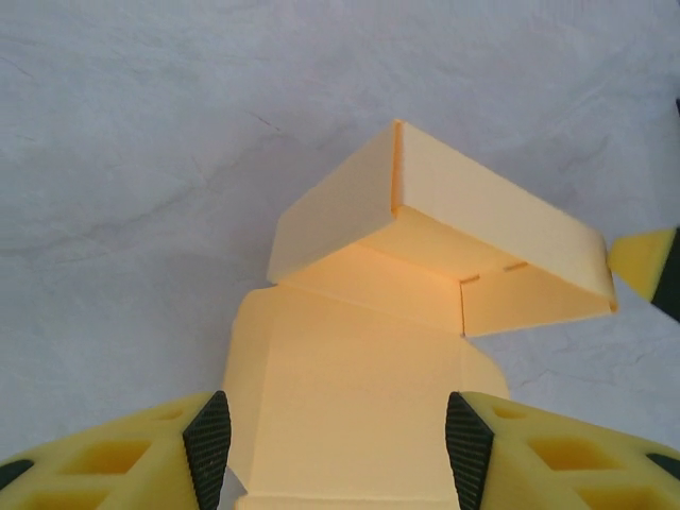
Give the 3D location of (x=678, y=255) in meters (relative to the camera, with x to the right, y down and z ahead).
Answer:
(0.147, 0.000, 0.177)

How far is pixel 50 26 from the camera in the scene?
0.28 meters

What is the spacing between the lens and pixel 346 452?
216 millimetres

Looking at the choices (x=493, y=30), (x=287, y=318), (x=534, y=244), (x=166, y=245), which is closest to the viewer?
(x=534, y=244)

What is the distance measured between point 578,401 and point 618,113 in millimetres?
318

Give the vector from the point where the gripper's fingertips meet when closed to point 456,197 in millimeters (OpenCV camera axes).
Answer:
(48, -59, 72)

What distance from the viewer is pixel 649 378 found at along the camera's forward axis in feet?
1.07

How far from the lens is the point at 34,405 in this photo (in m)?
0.20

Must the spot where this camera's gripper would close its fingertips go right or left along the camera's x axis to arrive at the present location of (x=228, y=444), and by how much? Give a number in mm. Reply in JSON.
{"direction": "left", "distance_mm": 25}

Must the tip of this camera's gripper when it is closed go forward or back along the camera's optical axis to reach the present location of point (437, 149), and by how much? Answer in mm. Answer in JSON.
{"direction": "forward", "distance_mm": 73}

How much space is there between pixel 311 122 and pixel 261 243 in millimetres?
107

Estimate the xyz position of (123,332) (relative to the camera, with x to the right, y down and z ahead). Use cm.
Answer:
(-11.6, 4.2, 22.8)

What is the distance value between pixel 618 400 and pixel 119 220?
1.221ft

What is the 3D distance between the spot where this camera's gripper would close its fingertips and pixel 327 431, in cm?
13.4

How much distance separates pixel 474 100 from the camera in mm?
377

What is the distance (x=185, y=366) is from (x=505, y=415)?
0.20 m

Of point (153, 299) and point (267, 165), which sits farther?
point (267, 165)

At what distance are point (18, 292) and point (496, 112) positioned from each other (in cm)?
38.7

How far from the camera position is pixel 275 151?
0.30 m

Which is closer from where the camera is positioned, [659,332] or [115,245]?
[115,245]

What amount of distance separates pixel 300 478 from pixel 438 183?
6.02 inches

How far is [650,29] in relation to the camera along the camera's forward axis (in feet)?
1.70

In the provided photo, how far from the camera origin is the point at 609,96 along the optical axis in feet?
1.46

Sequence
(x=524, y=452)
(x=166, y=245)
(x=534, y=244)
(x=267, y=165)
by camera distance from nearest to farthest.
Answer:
(x=524, y=452), (x=534, y=244), (x=166, y=245), (x=267, y=165)

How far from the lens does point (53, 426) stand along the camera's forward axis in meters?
0.20

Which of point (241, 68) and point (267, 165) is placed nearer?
point (267, 165)

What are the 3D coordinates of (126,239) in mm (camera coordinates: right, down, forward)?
(-122, -10, 245)
